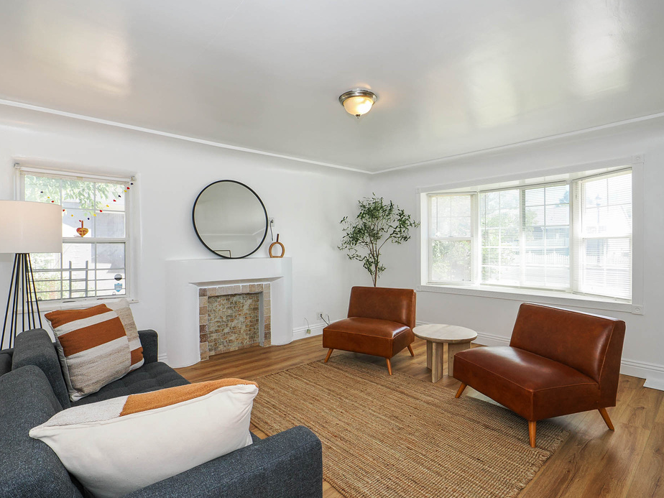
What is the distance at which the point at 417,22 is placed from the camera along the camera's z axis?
75.6 inches

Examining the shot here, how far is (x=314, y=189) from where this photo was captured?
541 cm

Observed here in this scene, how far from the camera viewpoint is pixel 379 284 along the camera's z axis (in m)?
5.99

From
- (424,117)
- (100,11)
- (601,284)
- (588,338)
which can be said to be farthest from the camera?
(601,284)

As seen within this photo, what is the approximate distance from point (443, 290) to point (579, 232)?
178 cm

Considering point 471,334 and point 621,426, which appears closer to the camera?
point 621,426

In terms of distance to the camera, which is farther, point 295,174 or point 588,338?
point 295,174

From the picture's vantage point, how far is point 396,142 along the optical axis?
4.12 metres

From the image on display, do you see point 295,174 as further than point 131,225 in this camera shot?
Yes

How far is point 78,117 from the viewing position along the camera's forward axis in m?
3.19

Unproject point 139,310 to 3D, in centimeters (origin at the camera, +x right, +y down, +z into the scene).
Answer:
(-201, 64, 392)

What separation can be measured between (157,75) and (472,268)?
443 cm

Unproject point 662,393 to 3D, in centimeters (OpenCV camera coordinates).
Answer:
(290, 127, 322)

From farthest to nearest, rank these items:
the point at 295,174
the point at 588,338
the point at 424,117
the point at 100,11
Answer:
the point at 295,174, the point at 424,117, the point at 588,338, the point at 100,11

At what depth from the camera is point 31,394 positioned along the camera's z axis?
119 cm

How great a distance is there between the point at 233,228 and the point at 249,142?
1.08 metres

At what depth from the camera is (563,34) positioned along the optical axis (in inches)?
79.7

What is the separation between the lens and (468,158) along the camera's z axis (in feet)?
15.3

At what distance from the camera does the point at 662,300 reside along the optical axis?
346 centimetres

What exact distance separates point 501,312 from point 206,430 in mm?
4345

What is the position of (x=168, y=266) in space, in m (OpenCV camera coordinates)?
(-1.78, 0.19, 4.07)

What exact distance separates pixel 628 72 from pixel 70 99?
13.2ft

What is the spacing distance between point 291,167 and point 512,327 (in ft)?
11.4
